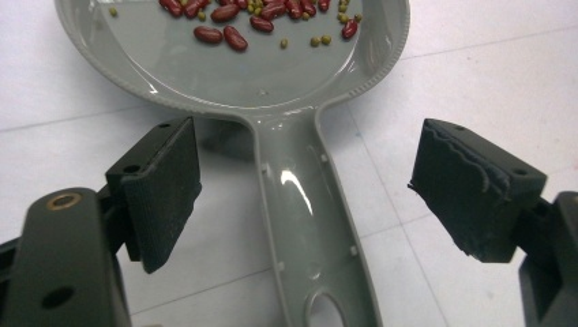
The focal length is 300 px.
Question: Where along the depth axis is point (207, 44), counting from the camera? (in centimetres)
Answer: 16.6cm

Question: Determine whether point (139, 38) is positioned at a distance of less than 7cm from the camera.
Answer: No

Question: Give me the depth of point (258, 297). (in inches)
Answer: 4.5in

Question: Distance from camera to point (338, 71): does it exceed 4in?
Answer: Yes

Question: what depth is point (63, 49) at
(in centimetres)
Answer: 15.2cm

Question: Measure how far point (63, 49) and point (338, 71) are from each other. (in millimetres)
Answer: 148mm

